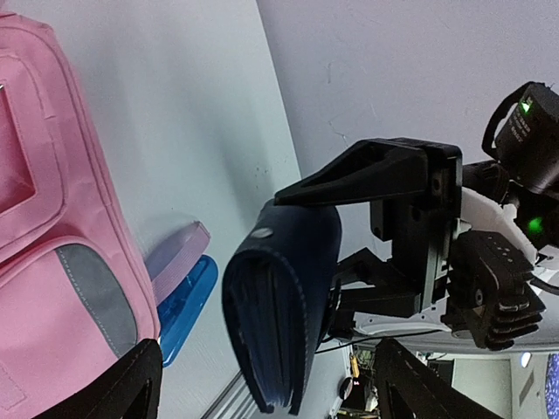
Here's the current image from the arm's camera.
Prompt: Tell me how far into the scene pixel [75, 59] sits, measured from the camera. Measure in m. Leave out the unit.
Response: 0.252

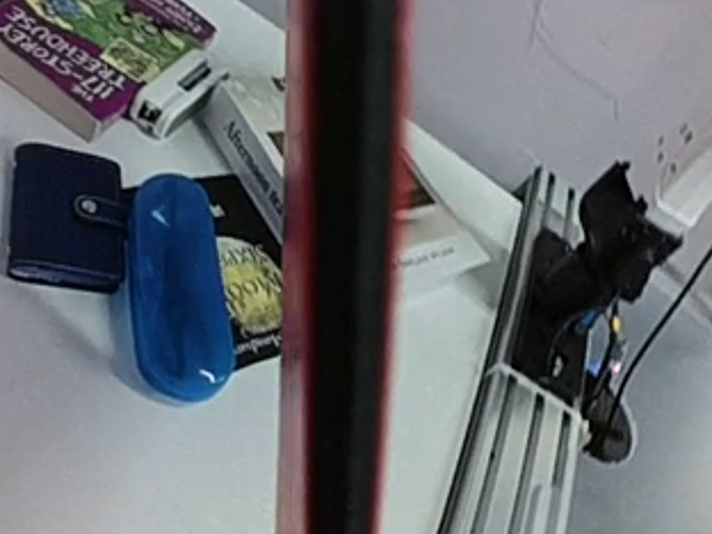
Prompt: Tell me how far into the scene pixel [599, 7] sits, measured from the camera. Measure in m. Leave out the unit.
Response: 0.709

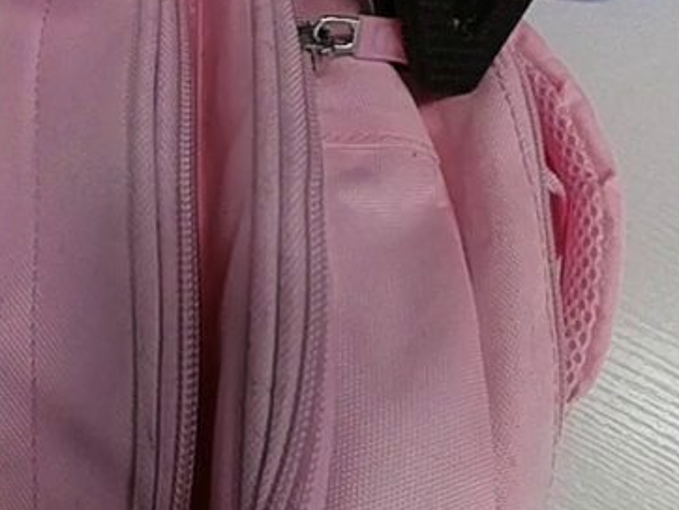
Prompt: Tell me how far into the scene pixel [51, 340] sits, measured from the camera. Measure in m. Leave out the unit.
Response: 0.110

